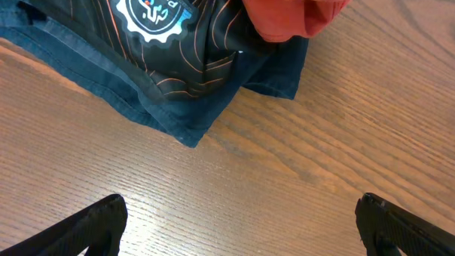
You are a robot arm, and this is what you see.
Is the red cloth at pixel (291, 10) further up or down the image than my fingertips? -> In the image, the red cloth at pixel (291, 10) appears further up.
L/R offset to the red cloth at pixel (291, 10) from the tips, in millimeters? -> Measured sideways from the fingers, the position of the red cloth at pixel (291, 10) is 32 millimeters to the right.
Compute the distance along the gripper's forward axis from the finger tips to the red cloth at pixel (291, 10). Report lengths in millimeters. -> Projected onto the approach axis, the distance from the fingertips to the red cloth at pixel (291, 10) comes to 102 millimeters.
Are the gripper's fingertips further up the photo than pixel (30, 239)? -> Yes.
